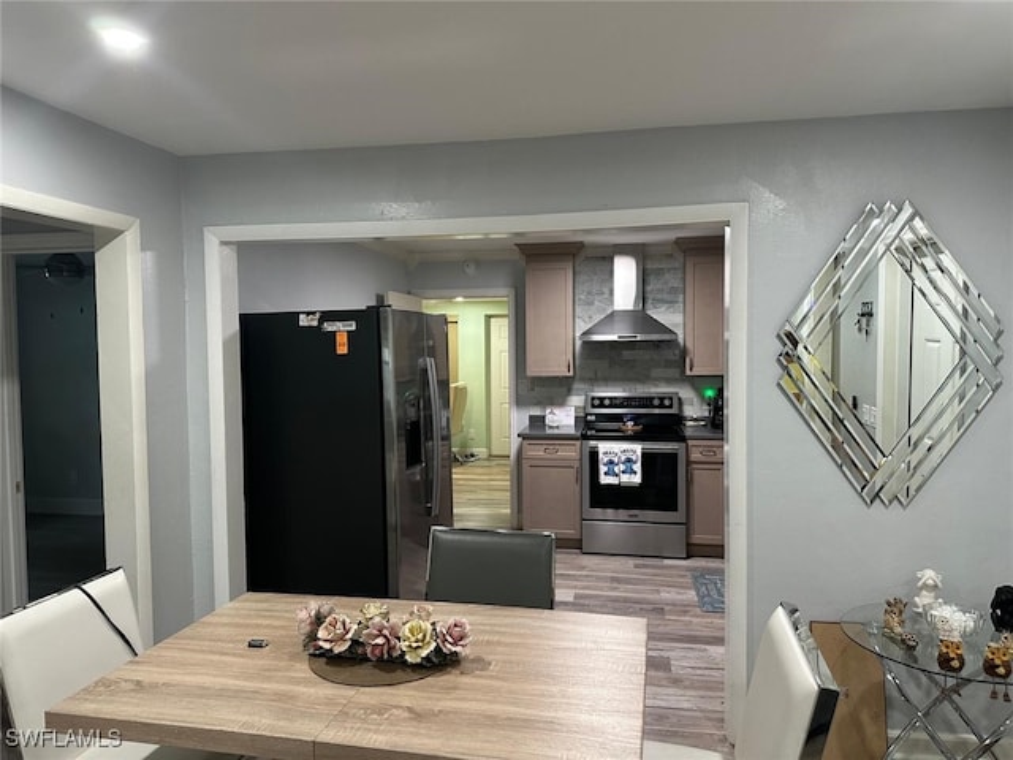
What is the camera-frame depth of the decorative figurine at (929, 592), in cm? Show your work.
Edges: (929, 568), (926, 612)
Real size parallel to the image plane ≈ 15.4 cm
Size in pixels = √((929 - 926)² + (612 - 568)²) = 44 px
Focal length ≈ 670 px
Depth = focal length · real size / size in pixels = 670 · 15.4 / 44 = 234.5 cm
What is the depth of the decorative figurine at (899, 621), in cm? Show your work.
Edges: (896, 596), (911, 651)
Real size parallel to the image plane ≈ 18.9 cm
Size in pixels = √((911 - 896)² + (651 - 596)²) = 57 px
Depth = focal length · real size / size in pixels = 670 · 18.9 / 57 = 222.2 cm
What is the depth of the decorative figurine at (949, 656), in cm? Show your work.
Edges: (950, 639), (950, 673)
Real size parallel to the image plane ≈ 10.1 cm
Size in pixels = 673 - 639 = 34 px
Depth = focal length · real size / size in pixels = 670 · 10.1 / 34 = 199.0 cm
